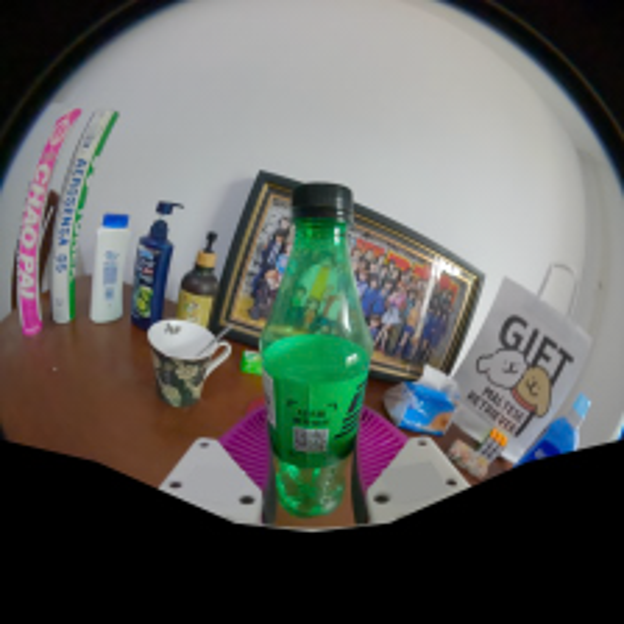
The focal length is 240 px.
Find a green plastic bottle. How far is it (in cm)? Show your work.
Location: (316, 341)
Endpoints: (263, 349), (371, 349)
Size in the image = 371 - 263 = 108 px
Real size ≈ 4.4 cm
Depth = focal length * real size / size in the image = 240 * 4.4 / 108 = 9.8 cm
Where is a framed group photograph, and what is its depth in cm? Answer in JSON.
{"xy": [419, 299], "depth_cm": 54.2}
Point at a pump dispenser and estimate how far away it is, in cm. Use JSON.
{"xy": [154, 252], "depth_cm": 34.4}
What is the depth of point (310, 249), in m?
0.093
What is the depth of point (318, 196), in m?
0.088
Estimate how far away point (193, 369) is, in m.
0.261
